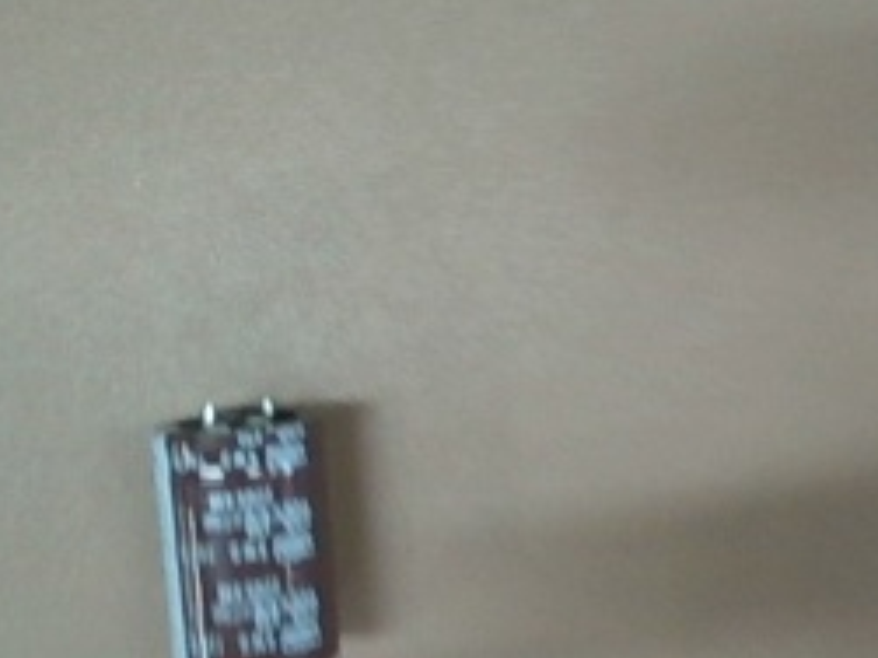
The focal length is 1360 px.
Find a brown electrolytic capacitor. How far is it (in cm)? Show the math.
Position in the image: (236, 470)
Edge pixels: (167, 556), (327, 539)
Apparent size = √((327 − 167)² + (556 − 539)²) = 161 px
Real size ≈ 2.8 cm
Distance = focal length × real size ÷ apparent size = 1360 × 2.8 ÷ 161 = 23.7 cm
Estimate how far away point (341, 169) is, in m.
0.251
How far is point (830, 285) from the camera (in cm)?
24.7
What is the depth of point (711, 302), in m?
0.249
